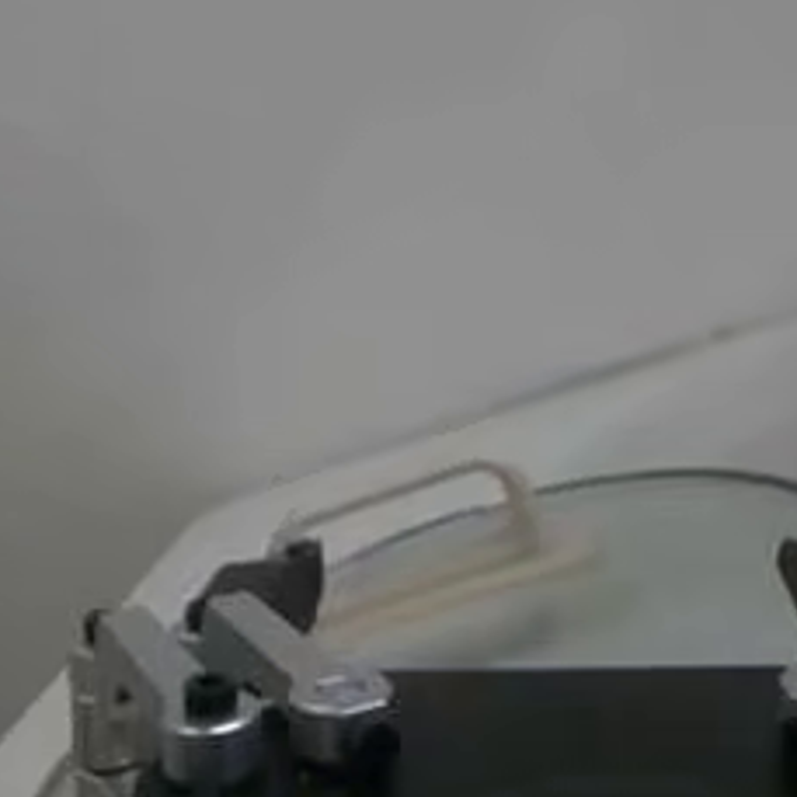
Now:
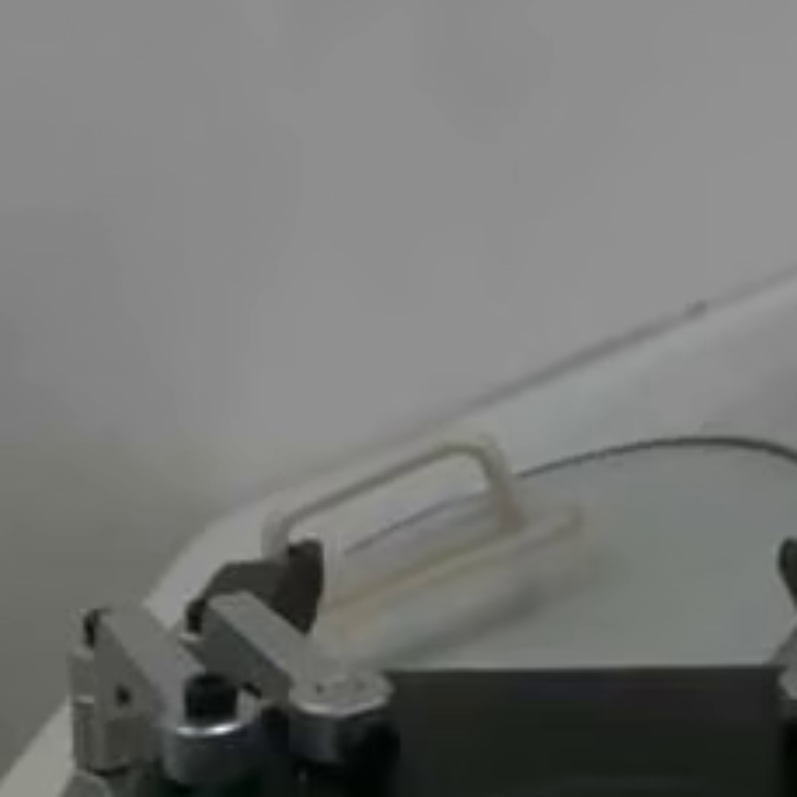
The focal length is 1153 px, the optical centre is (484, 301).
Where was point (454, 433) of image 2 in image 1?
[468, 448]
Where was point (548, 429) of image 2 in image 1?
[561, 447]
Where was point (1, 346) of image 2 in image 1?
[10, 314]
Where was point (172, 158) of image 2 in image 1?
[199, 138]
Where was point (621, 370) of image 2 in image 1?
[639, 392]
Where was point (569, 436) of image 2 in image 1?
[583, 456]
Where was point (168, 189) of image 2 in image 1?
[192, 169]
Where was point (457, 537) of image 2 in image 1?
[471, 558]
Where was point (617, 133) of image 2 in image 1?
[654, 150]
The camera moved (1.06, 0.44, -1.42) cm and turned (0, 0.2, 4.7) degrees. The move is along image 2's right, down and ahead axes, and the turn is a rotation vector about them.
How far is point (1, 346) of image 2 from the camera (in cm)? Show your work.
Match in image 1: (10, 314)
Lens distortion: small
With the camera's turn undone = (10, 314) rotated by (0, -0.2, -4.7) degrees = (8, 353)
Parallax in x = 8 - 1 = 7 px, too small to triangulate
Estimated depth ≈ 73.5 cm
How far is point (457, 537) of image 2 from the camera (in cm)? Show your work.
Match in image 1: (471, 558)
Lens distortion: small
With the camera's turn undone = (471, 558) rotated by (0, -0.2, -4.7) degrees = (488, 558)
Parallax in x = 488 - 457 = 31 px
Pixels from centre = 488 - 484 = 4 px
Depth = (focal length * move right - pixels from centre * move ahead) / parallax = (1153 * 1.06 - 4 * (-1.42)) / 31 = (1222.18 - (-5.68)) / 31 = 1227.86 / 31 = 39.6 cm
